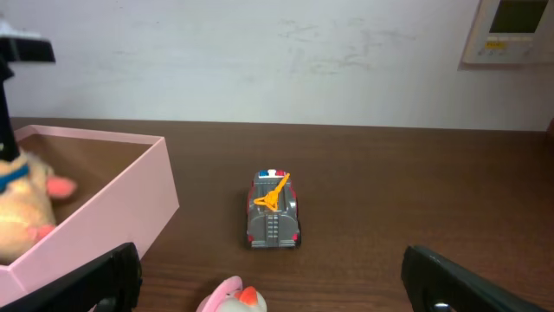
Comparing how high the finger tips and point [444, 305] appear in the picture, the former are higher.
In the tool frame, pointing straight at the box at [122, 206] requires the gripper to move down.
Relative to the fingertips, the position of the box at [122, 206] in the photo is higher.
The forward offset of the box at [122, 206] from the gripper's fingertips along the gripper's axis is 142 millimeters.
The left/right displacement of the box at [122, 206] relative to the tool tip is 141 millimeters left.
